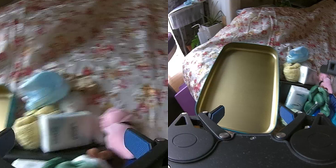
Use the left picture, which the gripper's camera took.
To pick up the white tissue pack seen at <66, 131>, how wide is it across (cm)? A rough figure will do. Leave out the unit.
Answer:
5
